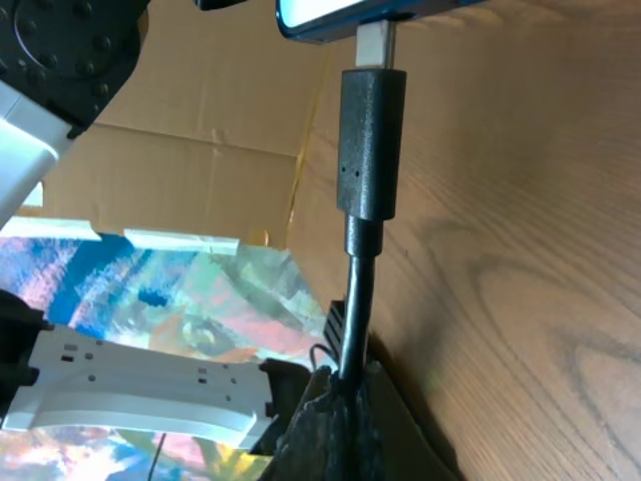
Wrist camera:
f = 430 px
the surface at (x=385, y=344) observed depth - 52.7cm
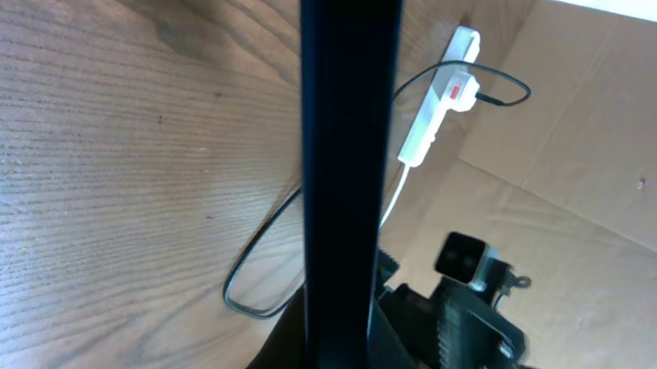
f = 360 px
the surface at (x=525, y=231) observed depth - 84.9cm
